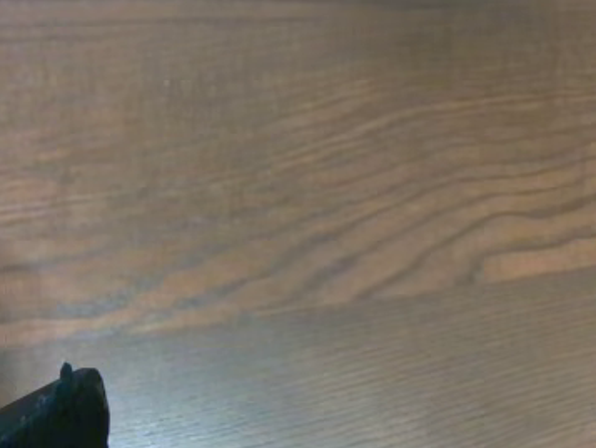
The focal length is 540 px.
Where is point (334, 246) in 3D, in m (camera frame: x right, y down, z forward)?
(0.025, 0.014, 0.349)

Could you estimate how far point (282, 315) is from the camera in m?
0.35

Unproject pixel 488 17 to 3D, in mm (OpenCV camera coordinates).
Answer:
(132, -143, 360)

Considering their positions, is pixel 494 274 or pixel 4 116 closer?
pixel 494 274

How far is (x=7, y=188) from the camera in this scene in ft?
1.19

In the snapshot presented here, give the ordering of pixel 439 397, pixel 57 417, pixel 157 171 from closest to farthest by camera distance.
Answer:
pixel 57 417 < pixel 439 397 < pixel 157 171

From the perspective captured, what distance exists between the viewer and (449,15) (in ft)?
1.19

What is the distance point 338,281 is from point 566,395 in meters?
0.17

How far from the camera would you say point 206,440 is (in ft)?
1.11

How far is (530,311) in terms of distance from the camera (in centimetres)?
33.8

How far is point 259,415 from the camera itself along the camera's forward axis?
1.115ft

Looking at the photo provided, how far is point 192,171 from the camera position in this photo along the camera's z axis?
358 mm

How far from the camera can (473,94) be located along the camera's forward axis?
0.35 m

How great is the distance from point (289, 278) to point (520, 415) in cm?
17.2

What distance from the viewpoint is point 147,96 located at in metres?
0.36

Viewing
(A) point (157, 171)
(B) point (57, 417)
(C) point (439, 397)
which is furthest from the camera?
(A) point (157, 171)

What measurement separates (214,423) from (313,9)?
0.27m

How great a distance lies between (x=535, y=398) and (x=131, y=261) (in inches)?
10.67

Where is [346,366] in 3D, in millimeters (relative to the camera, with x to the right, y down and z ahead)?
(31, 90, 340)

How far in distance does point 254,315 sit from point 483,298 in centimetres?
14.7

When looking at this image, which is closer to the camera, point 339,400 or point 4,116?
point 339,400

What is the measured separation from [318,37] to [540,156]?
170 millimetres
